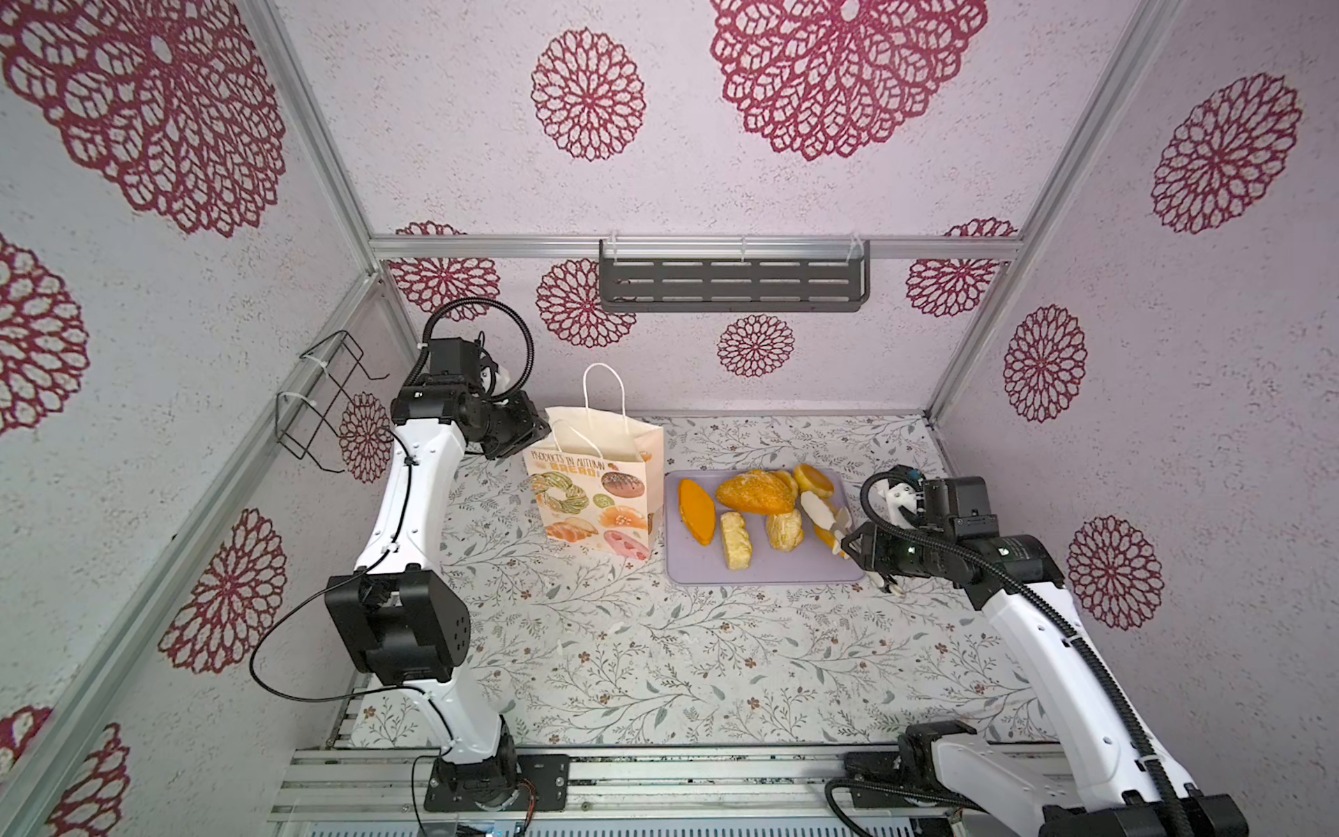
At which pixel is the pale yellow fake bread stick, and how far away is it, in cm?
(738, 540), 95.8 cm
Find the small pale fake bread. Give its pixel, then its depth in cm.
(785, 531), 95.3 cm
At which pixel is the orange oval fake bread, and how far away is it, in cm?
(698, 510), 101.8 cm
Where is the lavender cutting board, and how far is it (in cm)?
(685, 561), 98.8 cm
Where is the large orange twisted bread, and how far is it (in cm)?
(759, 491), 97.5 cm
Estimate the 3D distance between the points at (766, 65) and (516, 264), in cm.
53.1
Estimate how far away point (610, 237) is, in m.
0.927
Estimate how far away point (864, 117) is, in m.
0.806
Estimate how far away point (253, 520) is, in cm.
70.7
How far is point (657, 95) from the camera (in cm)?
78.1
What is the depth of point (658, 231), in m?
0.944
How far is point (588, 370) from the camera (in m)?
0.834
